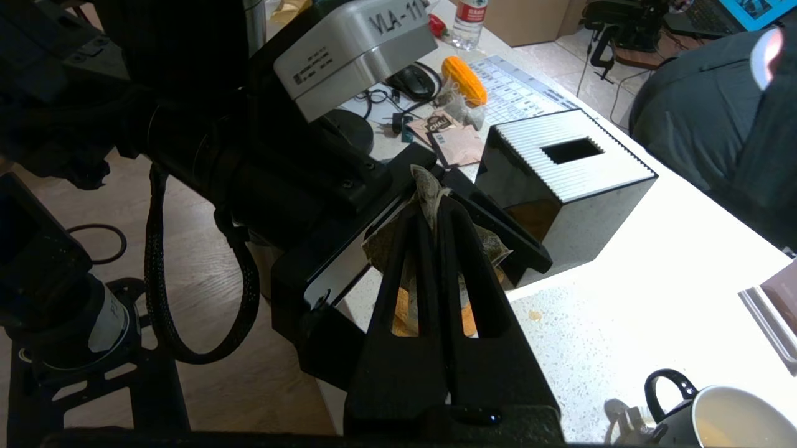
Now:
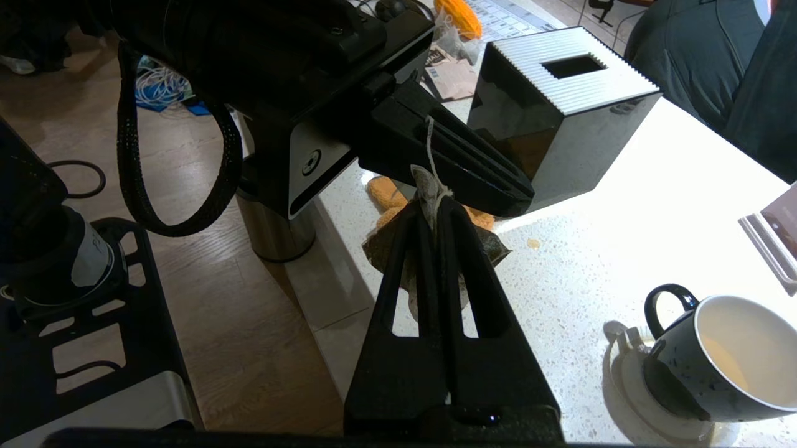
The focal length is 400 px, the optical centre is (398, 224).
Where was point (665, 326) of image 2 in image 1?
[665, 410]
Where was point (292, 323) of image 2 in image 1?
[296, 368]
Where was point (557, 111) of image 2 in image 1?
[556, 197]
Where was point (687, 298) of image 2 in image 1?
[685, 386]
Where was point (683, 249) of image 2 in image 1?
[683, 323]
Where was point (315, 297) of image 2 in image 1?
hidden
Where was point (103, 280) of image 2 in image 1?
[117, 345]
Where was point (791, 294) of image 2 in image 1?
[793, 373]
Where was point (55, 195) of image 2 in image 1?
[80, 267]
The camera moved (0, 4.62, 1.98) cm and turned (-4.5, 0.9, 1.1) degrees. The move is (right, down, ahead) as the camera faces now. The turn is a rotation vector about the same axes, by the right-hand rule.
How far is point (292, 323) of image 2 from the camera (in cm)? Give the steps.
Same point in image 1: (296, 368)
Lens distortion: small
Without the rotation = (296, 368) rotated by (4.5, -0.9, -1.1) degrees = (294, 336)
Disparity in y = 336 − 323 = 13 px
Pixels from centre = 336 − 224 = 112 px
Depth = (focal length × move down − pixels from centre × move ahead) ÷ disparity = (400 × 4.62 − 112 × 1.98) ÷ 13 = (1848 − 221.76) ÷ 13 = 1626.24 ÷ 13 = 125.1 cm
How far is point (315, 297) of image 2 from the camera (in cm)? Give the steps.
Same point in image 1: hidden, so can't triangulate
Depth ≈ 130.0 cm
